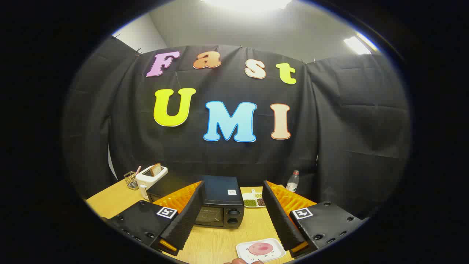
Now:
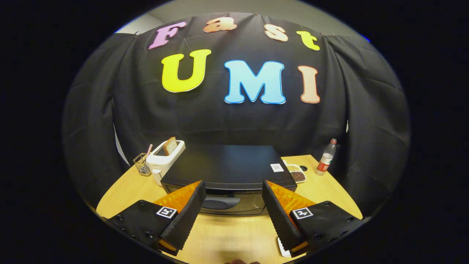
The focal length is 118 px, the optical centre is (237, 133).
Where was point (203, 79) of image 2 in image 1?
[187, 118]
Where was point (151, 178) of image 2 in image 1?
[137, 192]
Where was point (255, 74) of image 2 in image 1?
[231, 115]
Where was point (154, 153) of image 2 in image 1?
[142, 173]
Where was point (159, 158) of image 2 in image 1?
[146, 177]
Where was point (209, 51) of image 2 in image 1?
[194, 90]
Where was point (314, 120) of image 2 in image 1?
[284, 155]
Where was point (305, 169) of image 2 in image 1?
hidden
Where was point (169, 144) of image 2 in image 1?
[154, 168]
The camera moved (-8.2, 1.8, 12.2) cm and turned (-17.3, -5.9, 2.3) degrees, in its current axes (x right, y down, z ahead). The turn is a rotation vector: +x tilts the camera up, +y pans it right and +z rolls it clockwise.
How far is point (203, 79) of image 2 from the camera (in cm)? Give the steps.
Match in image 1: (187, 118)
Lens distortion: too large to triangulate
Estimated depth ≈ 57.6 cm
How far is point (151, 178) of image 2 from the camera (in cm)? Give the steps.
Match in image 1: (137, 192)
Lens distortion: too large to triangulate
Estimated depth ≈ 43.1 cm
